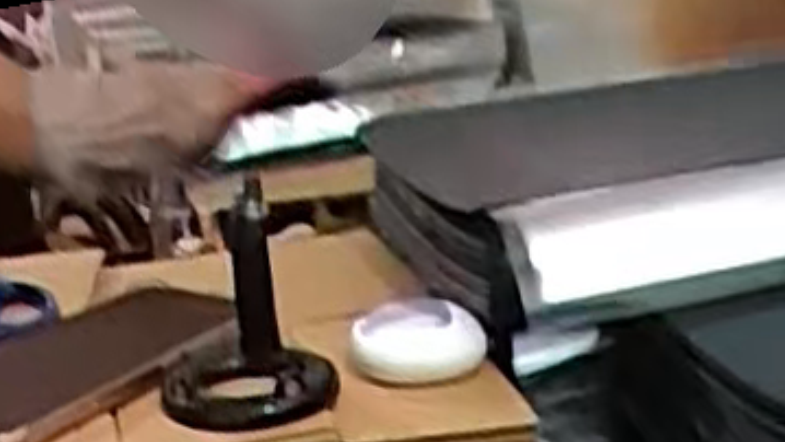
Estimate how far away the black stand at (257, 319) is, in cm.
55.2
